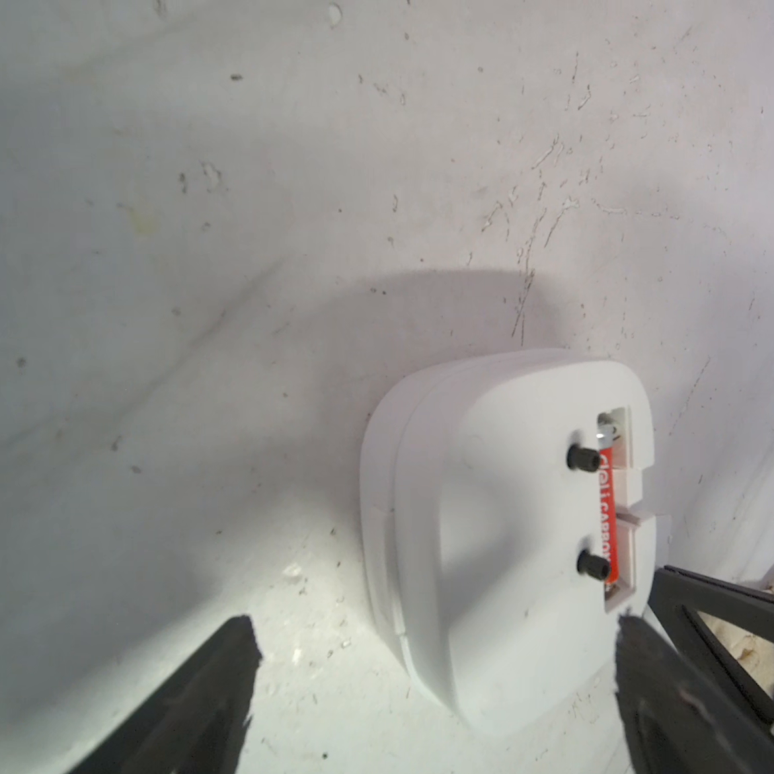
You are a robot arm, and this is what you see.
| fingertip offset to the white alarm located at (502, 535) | Right by 15 mm, up by 10 mm, forward by 19 mm |
